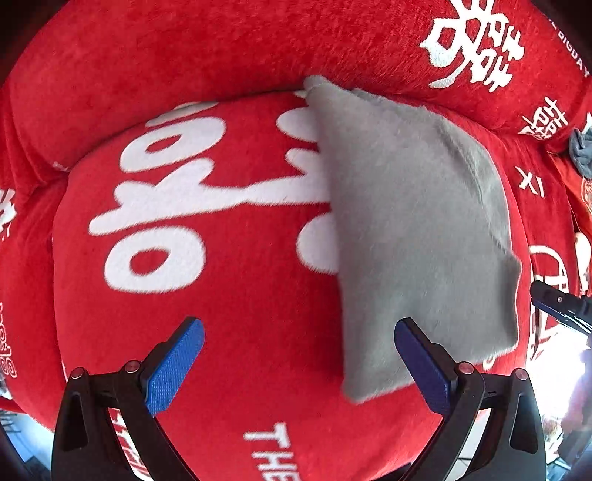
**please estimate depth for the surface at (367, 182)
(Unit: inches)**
6.0 inches.

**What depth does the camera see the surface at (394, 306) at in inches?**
5.5 inches.

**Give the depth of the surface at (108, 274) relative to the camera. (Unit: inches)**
7.1 inches.

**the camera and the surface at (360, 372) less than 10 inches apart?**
Yes.

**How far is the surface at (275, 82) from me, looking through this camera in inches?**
7.9 inches.

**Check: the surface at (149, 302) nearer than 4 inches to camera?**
No.

